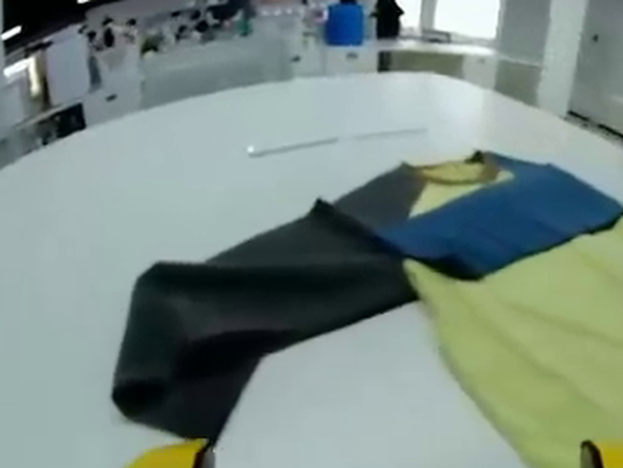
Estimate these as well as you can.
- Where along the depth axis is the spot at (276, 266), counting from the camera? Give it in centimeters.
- approx. 27.4 centimeters
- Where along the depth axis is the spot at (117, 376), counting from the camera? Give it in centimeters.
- approx. 19.3 centimeters
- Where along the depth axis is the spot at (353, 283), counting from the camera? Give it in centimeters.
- approx. 25.7 centimeters
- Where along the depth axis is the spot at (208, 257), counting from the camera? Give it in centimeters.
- approx. 30.9 centimeters
